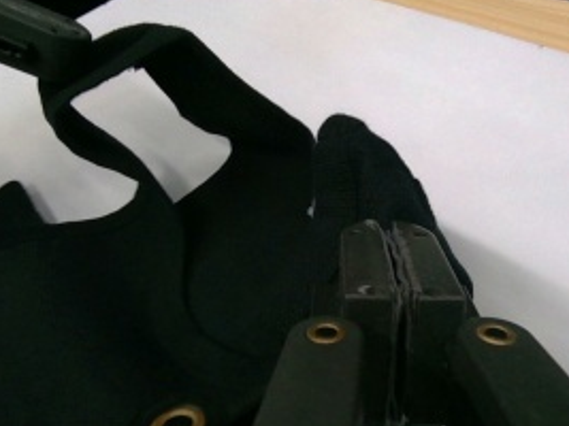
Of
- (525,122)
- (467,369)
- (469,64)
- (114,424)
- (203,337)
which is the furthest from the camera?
(469,64)

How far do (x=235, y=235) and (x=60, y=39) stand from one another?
11.6 centimetres

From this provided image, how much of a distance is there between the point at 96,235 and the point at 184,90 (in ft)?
0.317

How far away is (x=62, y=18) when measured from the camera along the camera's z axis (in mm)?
217

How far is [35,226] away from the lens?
286mm

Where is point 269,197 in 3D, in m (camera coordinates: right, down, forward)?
(-0.007, -0.009, 0.260)

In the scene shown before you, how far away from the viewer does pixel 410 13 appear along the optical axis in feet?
1.151

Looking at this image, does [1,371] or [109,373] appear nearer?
[109,373]

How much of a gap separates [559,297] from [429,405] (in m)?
0.143

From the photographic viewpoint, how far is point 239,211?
25.9 centimetres

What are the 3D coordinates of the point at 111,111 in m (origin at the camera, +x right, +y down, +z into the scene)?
(-0.127, -0.075, 0.363)

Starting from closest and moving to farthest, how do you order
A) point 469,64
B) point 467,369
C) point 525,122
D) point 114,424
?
point 467,369
point 114,424
point 525,122
point 469,64

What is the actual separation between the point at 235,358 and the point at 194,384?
1.9 centimetres

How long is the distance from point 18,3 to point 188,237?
0.128 m

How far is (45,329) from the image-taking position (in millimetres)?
229

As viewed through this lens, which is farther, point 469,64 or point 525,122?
point 469,64

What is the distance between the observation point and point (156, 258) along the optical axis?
0.825 ft

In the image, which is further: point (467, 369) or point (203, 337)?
point (203, 337)

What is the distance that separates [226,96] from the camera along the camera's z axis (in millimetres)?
246

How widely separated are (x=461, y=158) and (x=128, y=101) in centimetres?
25.1

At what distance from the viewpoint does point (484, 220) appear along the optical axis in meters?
0.215

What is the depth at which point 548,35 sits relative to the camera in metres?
0.330

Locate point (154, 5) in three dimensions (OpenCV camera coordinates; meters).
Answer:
(-0.125, -0.202, 0.470)
